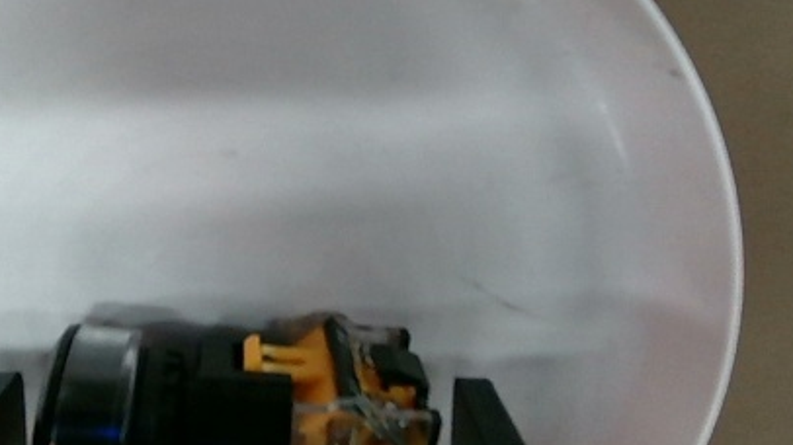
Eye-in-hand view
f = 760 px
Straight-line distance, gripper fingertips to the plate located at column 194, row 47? 0.079 meters
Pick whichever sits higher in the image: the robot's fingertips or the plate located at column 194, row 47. the plate located at column 194, row 47
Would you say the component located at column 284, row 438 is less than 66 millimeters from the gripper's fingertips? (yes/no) yes
